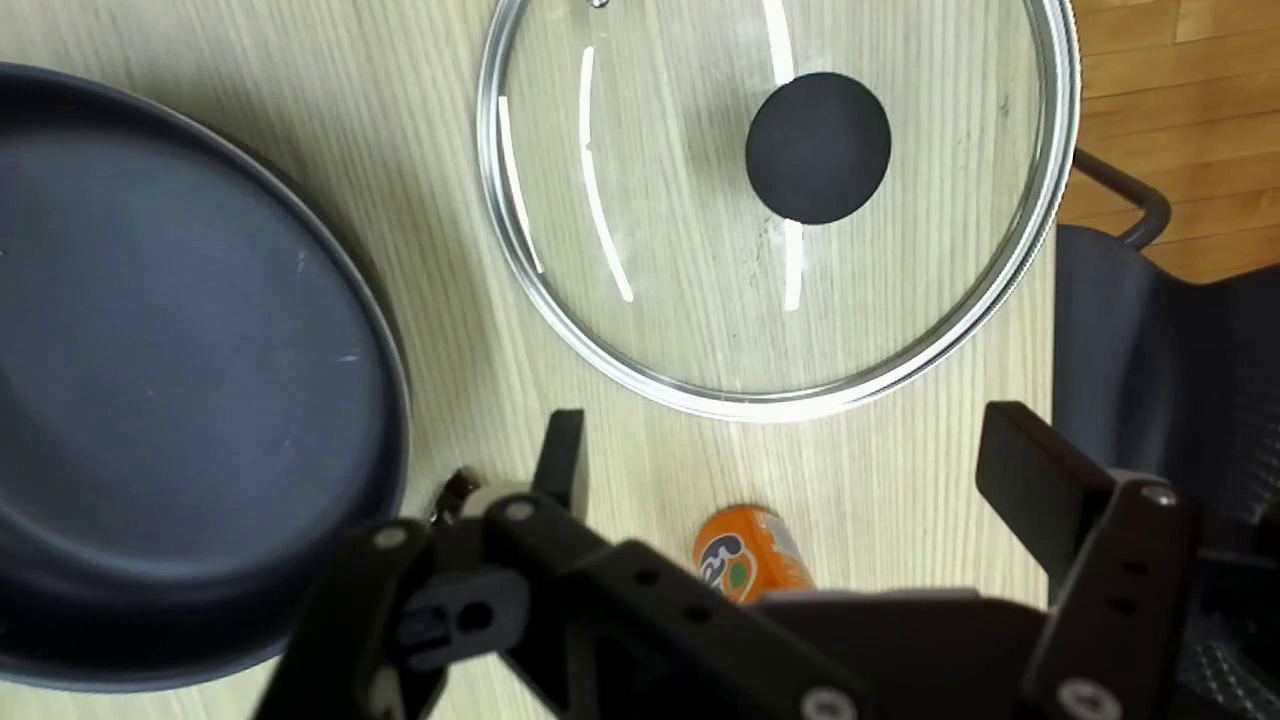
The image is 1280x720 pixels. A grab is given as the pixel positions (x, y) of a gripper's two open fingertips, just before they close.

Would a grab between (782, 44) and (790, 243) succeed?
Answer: Yes

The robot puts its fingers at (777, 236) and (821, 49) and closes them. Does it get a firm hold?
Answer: Yes

